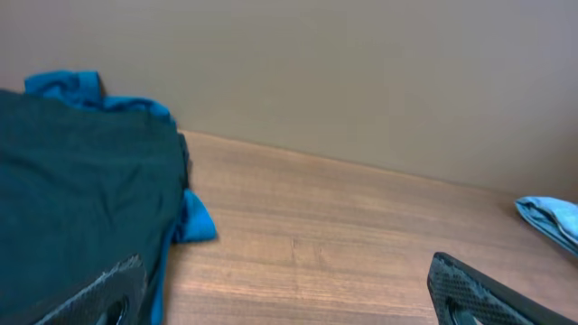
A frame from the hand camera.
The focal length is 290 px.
How much farther forward along the gripper's axis is the dark fabric at (93, 163) than the fingertips (cm)? Reply in plain English.
Only counting the approach direction, the dark fabric at (93, 163) is forward of the fingertip plane by 24.3 cm.
